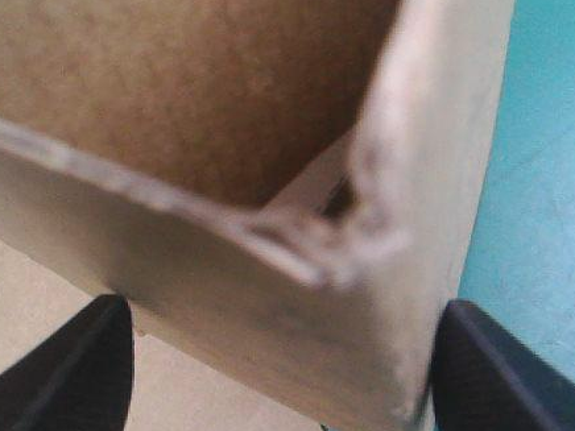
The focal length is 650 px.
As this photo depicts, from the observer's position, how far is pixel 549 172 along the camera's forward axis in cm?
22.3

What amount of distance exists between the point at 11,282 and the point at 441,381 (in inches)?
8.33

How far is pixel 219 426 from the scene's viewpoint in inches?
9.23

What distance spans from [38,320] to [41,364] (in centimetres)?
18.7

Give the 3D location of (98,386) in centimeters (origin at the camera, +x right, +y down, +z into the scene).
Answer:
(-2.9, 2.6, 10.3)

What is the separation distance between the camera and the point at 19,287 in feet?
0.894

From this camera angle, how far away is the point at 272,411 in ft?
0.753

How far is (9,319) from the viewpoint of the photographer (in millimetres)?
270

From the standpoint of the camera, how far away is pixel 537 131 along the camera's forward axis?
227 millimetres

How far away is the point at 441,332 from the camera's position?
4.61 inches

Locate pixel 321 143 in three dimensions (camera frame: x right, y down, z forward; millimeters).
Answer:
(12, -25, 225)

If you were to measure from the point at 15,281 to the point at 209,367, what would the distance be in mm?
96

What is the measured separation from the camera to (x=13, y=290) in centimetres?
27.3

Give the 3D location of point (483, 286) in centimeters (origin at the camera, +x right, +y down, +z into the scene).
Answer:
(6.5, 2.3, 22.1)

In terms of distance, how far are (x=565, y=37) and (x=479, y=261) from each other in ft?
0.284

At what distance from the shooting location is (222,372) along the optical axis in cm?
23.4

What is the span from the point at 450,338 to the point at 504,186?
0.416 feet
